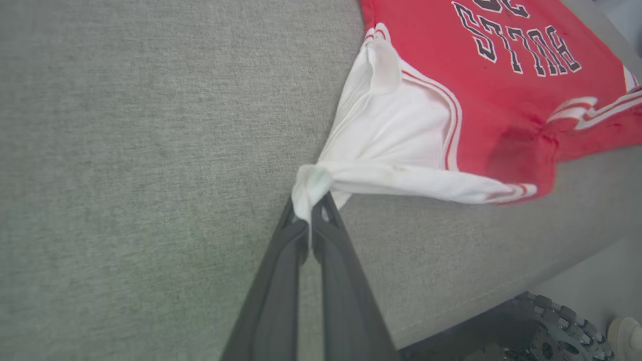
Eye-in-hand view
depth to pixel x=232, y=15:
6.0 inches
pixel x=248, y=53 camera distance:
5.7 inches
camera-to-pixel x=55, y=282 distance:
3.8 inches
